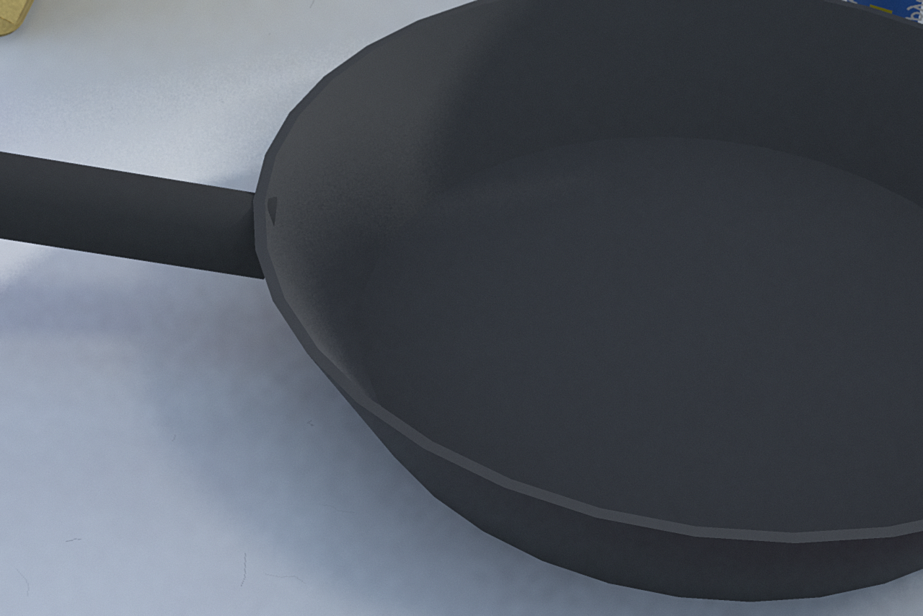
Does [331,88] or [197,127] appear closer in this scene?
[331,88]

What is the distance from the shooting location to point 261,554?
0.435m

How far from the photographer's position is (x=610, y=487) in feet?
1.478

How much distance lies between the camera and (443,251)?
1.715 feet

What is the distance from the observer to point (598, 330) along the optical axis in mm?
498

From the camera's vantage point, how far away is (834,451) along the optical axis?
1.519 feet

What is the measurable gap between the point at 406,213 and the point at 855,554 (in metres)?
0.190

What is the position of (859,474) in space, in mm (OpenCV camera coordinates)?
(99, 41, 457)

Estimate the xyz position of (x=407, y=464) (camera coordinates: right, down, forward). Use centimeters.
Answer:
(-1.3, 3.7, 43.7)

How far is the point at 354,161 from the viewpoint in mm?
518

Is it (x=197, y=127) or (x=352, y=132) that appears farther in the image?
(x=197, y=127)

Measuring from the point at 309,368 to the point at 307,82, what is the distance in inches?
5.61

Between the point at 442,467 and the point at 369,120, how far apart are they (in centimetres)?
15.1

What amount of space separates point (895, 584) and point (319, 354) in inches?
5.78

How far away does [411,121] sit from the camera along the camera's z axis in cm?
53.8

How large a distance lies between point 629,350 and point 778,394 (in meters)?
0.041

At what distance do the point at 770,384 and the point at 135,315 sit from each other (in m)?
0.173

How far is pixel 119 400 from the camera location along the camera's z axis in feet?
1.560

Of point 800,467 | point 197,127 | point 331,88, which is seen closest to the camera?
point 800,467

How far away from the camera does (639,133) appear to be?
22.48 inches

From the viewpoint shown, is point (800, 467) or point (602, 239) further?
point (602, 239)

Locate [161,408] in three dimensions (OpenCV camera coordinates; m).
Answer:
(-0.078, 0.026, 0.474)

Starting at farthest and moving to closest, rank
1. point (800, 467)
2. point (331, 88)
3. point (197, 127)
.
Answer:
point (197, 127)
point (331, 88)
point (800, 467)
